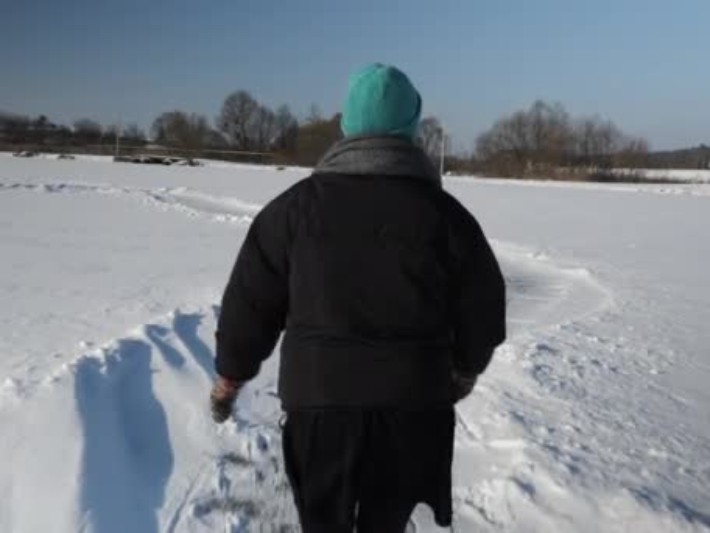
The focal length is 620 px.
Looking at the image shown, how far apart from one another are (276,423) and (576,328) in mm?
3059

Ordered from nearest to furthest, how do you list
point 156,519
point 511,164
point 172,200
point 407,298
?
point 407,298 < point 156,519 < point 172,200 < point 511,164

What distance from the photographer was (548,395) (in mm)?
3726

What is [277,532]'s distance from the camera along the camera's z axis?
2430 mm

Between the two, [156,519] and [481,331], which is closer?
[481,331]

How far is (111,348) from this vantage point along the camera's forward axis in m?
4.03

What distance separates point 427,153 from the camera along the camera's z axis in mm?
1698

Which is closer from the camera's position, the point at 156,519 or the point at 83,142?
the point at 156,519

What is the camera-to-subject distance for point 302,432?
165 cm

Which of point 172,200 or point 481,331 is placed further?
point 172,200

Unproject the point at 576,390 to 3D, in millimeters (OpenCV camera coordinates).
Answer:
(1384, 772, 3835)

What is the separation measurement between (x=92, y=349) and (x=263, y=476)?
6.13ft

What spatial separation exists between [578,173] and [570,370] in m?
46.6

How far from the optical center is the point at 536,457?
2.91m

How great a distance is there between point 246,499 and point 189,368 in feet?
4.98

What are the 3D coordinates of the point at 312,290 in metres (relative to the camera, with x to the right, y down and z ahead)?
(-0.11, 0.06, 1.56)

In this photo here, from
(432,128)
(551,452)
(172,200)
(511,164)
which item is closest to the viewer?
(551,452)

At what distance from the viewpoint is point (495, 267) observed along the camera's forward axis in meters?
1.67

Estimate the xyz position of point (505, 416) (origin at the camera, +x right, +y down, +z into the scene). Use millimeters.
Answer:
(828, 827, 3396)

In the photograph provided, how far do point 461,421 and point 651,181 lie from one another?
52.0 meters

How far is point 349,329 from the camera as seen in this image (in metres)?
1.56

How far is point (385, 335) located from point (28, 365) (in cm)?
313

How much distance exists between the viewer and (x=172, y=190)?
68.0 ft
